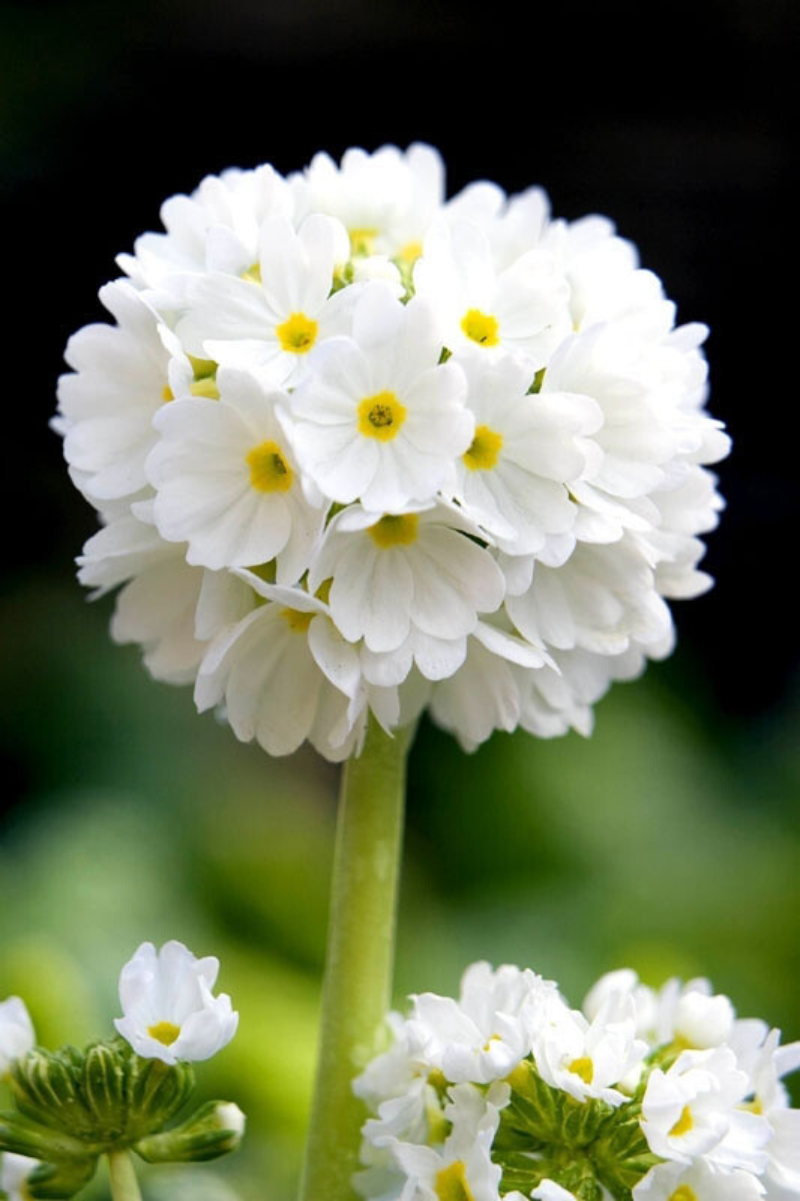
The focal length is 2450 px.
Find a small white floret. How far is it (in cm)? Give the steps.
Position in the image: (173, 1005)
Opposite edges: (135, 954), (210, 1056)
Apparent size = √((210 - 135)² + (1056 - 954)²) = 127 px
Real size ≈ 1.2 cm
Depth = focal length × real size / apparent size = 2450 × 1.2 / 127 = 23.1 cm
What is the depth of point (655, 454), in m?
0.246
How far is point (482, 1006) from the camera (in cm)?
24.4
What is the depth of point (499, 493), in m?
0.240
